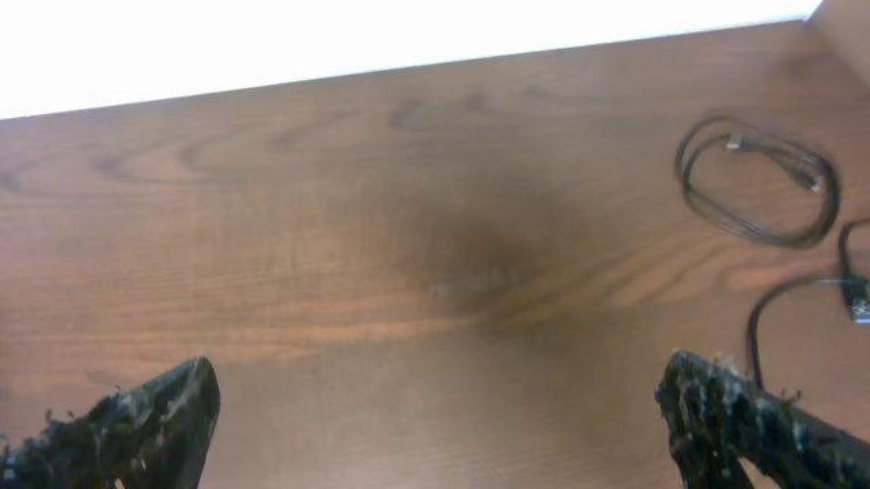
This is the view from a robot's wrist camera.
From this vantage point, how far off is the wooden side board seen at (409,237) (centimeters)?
Roughly 43.6 centimetres from the viewpoint.

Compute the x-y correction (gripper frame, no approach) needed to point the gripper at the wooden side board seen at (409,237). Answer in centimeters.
Shift 2.3 centimetres left and 10.5 centimetres down.

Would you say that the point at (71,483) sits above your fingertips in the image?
No.

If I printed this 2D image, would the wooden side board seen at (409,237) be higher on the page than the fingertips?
Yes.

